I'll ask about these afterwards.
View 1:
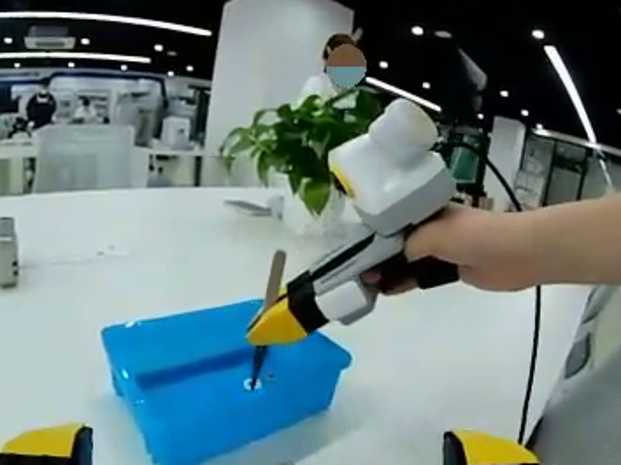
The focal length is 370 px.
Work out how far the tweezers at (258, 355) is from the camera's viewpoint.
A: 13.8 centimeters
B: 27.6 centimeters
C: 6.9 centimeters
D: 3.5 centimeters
B
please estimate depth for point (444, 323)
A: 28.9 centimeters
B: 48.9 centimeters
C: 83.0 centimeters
B
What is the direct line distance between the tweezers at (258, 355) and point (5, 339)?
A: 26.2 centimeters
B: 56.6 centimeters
A
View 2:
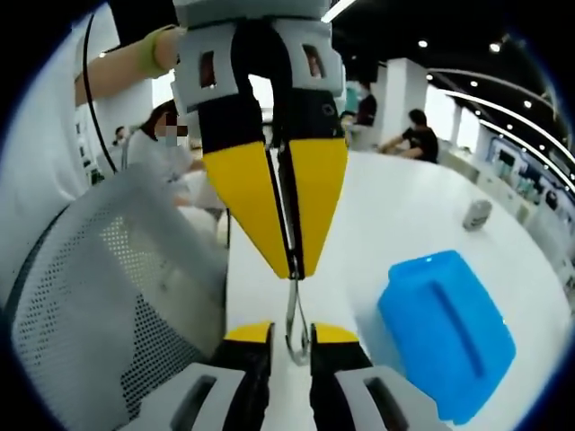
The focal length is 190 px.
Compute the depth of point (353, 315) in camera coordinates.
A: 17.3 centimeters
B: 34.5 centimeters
A
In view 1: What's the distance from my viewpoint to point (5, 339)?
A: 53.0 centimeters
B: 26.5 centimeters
B
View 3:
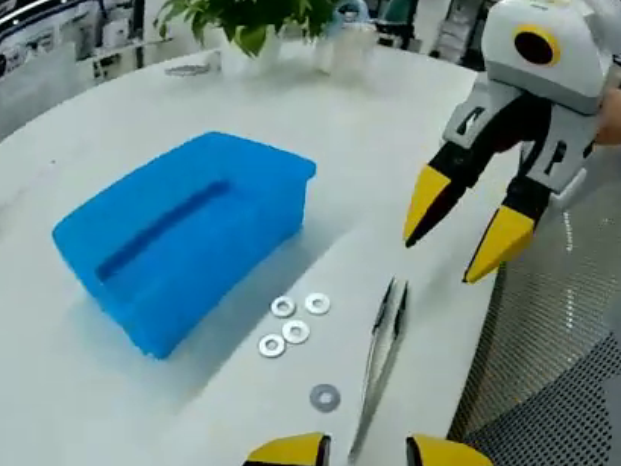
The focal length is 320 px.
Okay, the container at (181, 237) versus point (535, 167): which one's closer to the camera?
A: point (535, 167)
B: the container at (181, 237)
A
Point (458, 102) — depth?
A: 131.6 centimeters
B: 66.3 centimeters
B
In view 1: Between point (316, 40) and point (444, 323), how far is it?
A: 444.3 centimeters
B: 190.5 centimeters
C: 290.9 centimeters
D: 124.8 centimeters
C
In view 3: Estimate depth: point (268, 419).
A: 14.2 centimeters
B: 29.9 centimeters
A
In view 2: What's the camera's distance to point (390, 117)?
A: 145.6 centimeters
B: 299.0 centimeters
B
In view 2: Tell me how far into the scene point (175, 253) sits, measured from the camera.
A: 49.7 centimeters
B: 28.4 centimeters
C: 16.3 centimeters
C
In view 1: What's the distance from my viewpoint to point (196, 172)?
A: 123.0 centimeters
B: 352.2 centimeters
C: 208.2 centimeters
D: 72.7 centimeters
B
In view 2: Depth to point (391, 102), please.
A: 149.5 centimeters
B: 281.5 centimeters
B
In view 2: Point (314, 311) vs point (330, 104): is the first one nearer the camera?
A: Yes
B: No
B
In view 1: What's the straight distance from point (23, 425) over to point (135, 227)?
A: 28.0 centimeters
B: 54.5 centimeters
B
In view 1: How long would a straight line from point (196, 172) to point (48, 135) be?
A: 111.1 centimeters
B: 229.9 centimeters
B
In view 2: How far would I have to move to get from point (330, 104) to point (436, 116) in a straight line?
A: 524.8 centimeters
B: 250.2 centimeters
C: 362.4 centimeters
A
